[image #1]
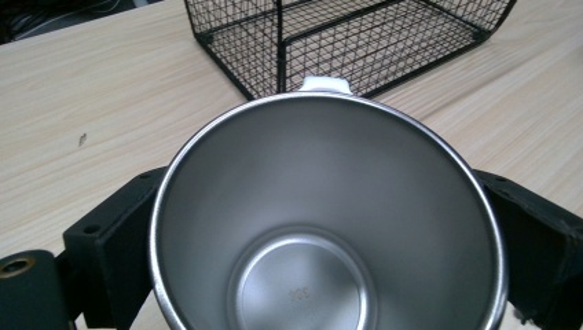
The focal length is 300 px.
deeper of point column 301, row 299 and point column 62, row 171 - Point column 62, row 171
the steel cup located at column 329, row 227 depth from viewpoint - 11.0 centimeters
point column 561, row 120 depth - 29.9 centimeters
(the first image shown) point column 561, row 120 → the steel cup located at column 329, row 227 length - 32.8 centimeters
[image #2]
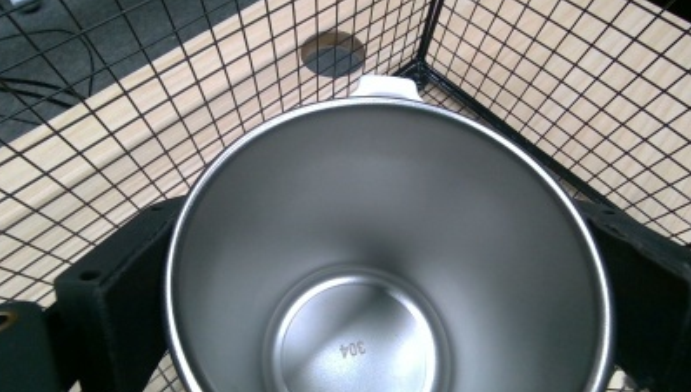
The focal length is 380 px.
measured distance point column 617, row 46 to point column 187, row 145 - 35.4 centimeters
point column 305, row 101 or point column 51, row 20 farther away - Point column 51, row 20
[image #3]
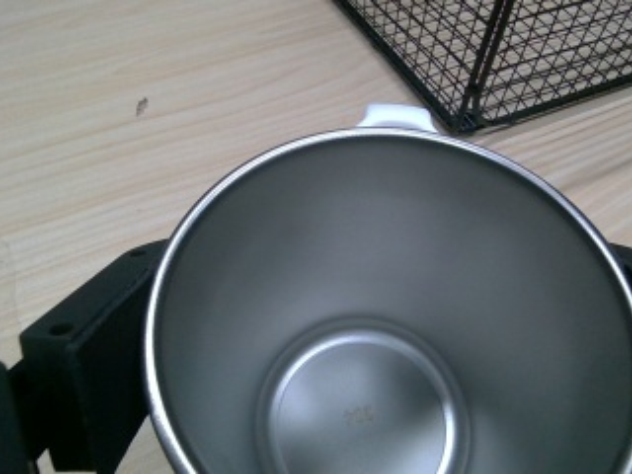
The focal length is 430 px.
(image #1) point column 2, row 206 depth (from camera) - 23.3 centimeters
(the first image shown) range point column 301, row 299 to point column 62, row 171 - 25.5 centimeters
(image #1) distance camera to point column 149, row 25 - 39.7 centimeters
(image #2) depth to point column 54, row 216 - 22.3 centimeters
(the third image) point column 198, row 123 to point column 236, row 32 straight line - 9.4 centimeters
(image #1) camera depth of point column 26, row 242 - 21.6 centimeters
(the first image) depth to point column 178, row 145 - 27.2 centimeters
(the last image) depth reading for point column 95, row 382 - 6.6 centimeters
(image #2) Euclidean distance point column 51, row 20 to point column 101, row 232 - 135.5 centimeters
